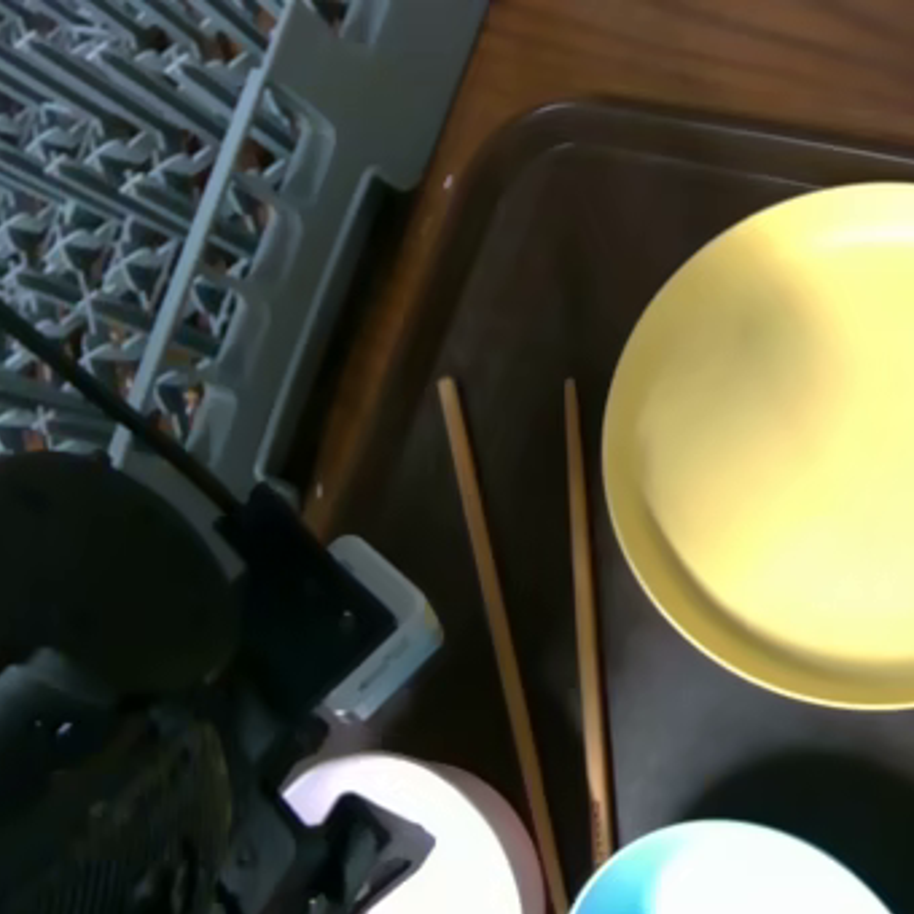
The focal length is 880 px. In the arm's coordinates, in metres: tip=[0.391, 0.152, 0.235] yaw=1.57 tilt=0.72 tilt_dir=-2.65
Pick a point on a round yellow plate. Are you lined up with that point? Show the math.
Round yellow plate: at (888, 412)
Spot straight below the gripper: (816, 699)
Offset right in the image ≈ 0.028 m
Offset up in the image ≈ 0.102 m
Image right, in the arm's axes = (cos(yaw), sin(yaw)) = (cos(1.57), sin(1.57)) = (0.001, 1.000)
Image up, in the arm's axes = (-sin(yaw), cos(yaw)) = (-1.000, 0.001)
Move = offset right × image right + offset up × image up = 0.028 × (0.001, 1.000) + 0.102 × (-1.000, 0.001) = (-0.102, 0.028) m
New position = tip + move = (0.391, 0.152) + (-0.102, 0.028) = (0.289, 0.180) m
Length of the move = √((-0.102)² + 0.028²) = 0.106 m
Lined up (within 0.02 m)? 0.106 ≥ 0.02, so no
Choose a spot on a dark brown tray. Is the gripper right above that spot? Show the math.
Dark brown tray: at (608, 184)
Spot straight below the gripper: (816, 699)
Offset right in the image ≈ -0.080 m
Offset up in the image ≈ 0.215 m
Image right, in the arm's axes = (cos(yaw), sin(yaw)) = (cos(1.57), sin(1.57)) = (0.001, 1.000)
Image up, in the arm's axes = (-sin(yaw), cos(yaw)) = (-1.000, 0.001)
Move = offset right × image right + offset up × image up = -0.080 × (0.001, 1.000) + 0.215 × (-1.000, 0.001) = (-0.215, -0.080) m
New position = tip + move = (0.391, 0.152) + (-0.215, -0.080) = (0.176, 0.072) m
Length of the move = √((-0.215)² + (-0.080)²) = 0.229 m
Lined up (within 0.02 m)? 0.229 ≥ 0.02, so no
